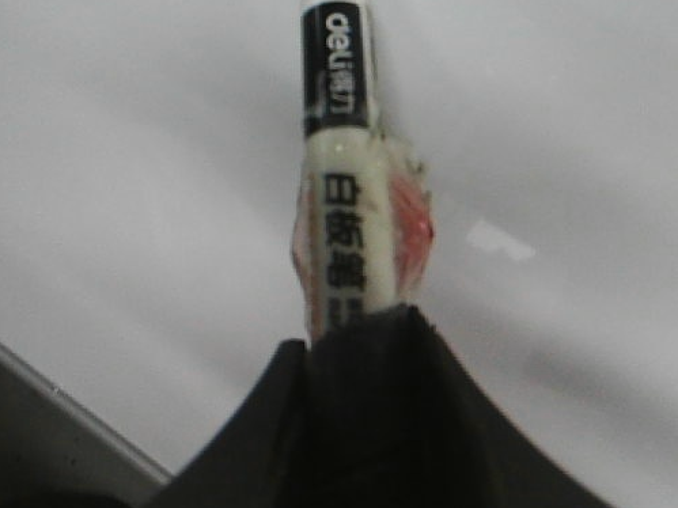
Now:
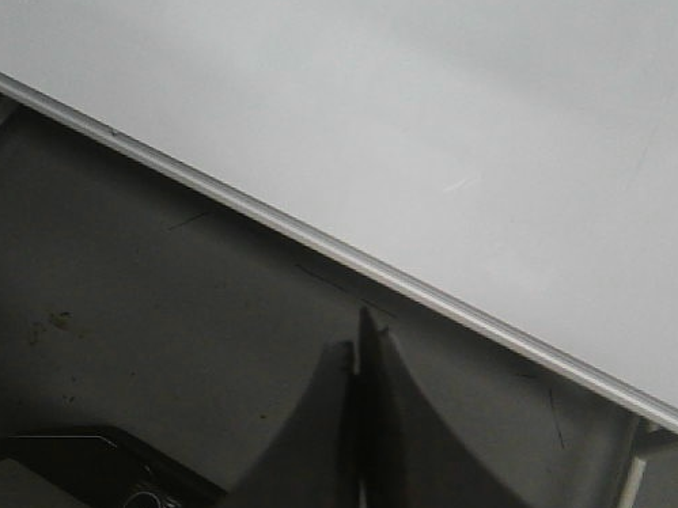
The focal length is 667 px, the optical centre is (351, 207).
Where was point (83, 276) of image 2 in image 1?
hidden
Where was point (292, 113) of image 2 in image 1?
hidden
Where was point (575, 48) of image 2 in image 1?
out of view
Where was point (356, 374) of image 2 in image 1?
on the gripper
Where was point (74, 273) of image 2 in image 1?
hidden
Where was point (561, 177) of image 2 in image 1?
out of view
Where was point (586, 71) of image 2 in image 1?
out of view
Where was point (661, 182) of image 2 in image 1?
out of view
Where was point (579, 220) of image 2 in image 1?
out of view
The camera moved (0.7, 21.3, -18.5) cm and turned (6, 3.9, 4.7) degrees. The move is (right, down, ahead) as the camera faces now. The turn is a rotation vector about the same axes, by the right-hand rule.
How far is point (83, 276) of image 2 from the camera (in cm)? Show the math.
Match in image 1: hidden, so can't triangulate
Estimated depth ≈ 120.5 cm
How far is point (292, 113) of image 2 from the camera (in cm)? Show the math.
Match in image 1: hidden, so can't triangulate
Estimated depth ≈ 44.9 cm
